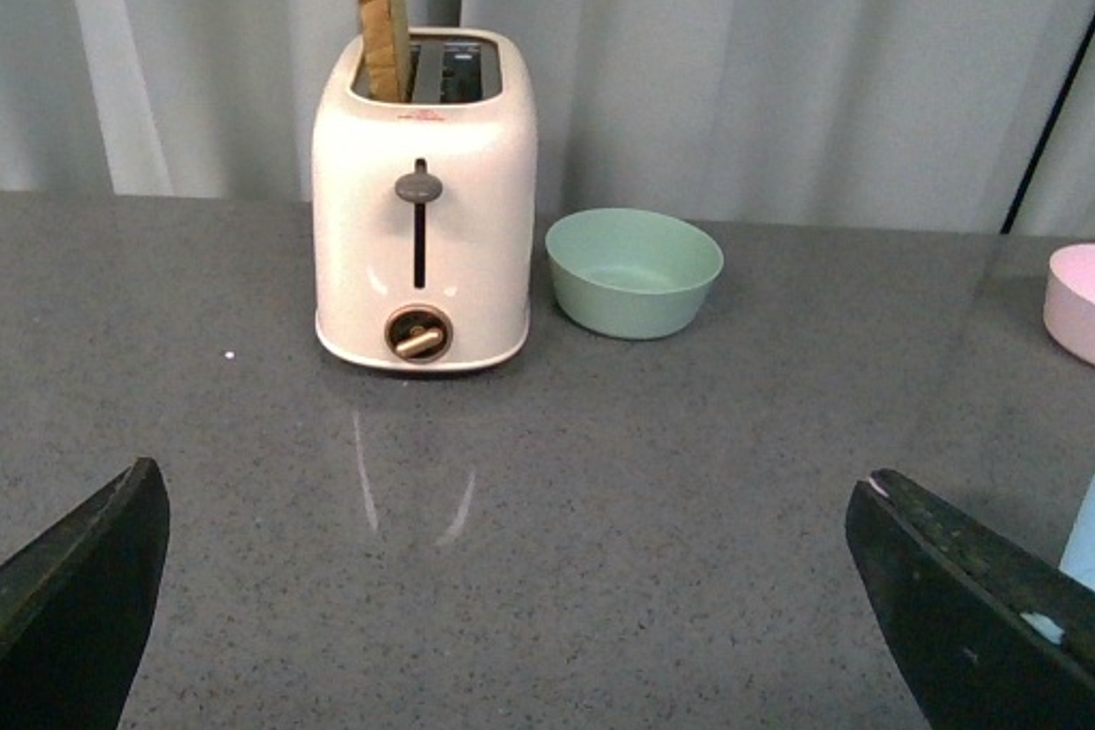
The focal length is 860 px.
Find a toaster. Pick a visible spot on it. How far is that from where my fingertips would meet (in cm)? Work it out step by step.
Where the fingertips would meet: at (499, 495), depth ≈ 10.2 cm
Toaster: at (421, 183), depth ≈ 43.4 cm
Ahead = object depth - fingertip depth = 43.4 - 10.2 = 33.2 cm
Right of the fingertips ≈ -1.0 cm
Down from the fingertips ≈ -8.8 cm
Distance = sqrt(ahead^2 + right^2 + down^2) = sqrt(33.2^2 + (-1.0)^2 + (-8.8)^2) = 34.4 cm
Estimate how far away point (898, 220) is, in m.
0.732
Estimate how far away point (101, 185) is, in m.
0.781
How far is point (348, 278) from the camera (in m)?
0.493
